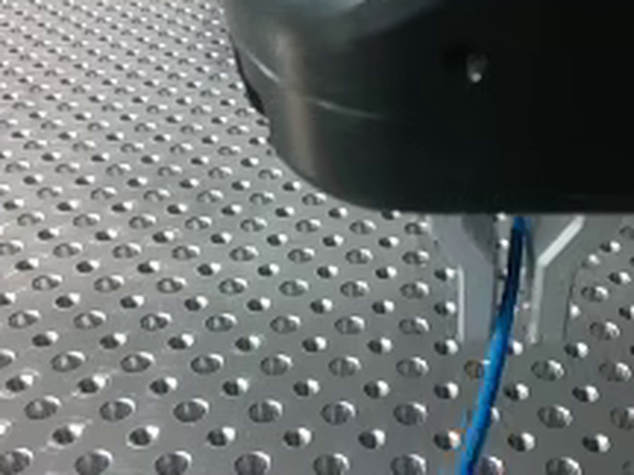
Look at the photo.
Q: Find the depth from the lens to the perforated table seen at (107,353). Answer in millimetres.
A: I'd say 277 millimetres.
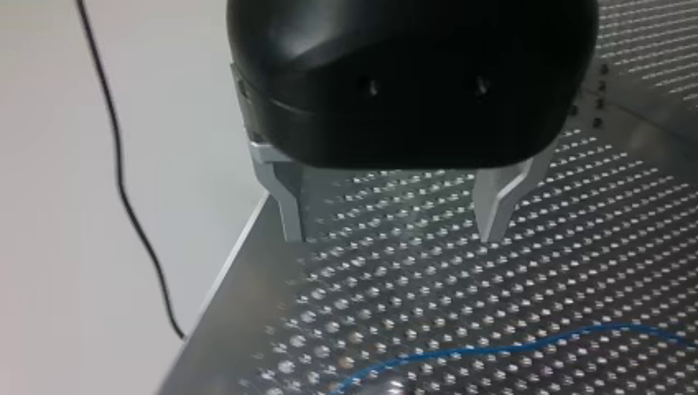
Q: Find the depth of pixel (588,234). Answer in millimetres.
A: I'd say 486 millimetres.
